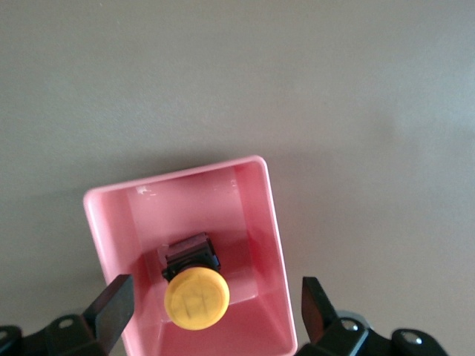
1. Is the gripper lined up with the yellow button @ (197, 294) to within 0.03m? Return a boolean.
True
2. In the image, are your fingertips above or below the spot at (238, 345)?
Above
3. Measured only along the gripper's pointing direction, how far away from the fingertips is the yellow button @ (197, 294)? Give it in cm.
0.7
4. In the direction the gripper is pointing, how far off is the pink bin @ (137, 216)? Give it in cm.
7.6
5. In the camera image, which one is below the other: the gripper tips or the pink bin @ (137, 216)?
The gripper tips
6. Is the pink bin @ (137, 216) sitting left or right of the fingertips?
left
